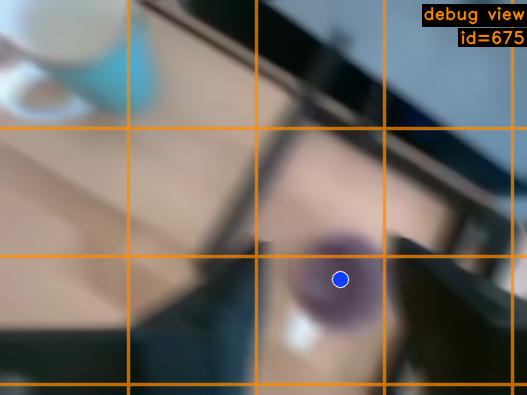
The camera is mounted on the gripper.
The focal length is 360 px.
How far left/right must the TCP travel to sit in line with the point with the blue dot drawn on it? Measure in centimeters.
right by 2.9 cm
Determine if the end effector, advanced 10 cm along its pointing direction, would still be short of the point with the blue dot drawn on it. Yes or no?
yes
